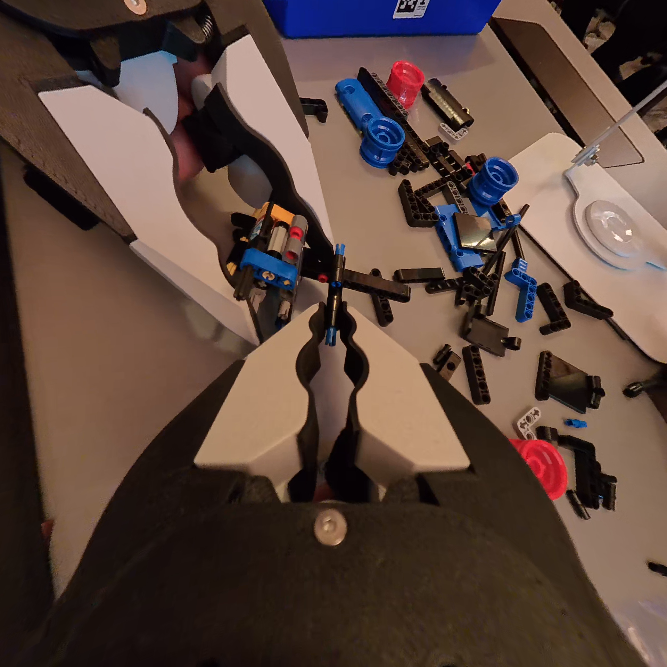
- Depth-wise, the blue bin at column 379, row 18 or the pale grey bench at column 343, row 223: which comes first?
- The pale grey bench is the nearer one.
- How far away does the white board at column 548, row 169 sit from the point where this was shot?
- Looks like 28 centimetres.
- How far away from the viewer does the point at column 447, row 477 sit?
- I'd say 6 centimetres.
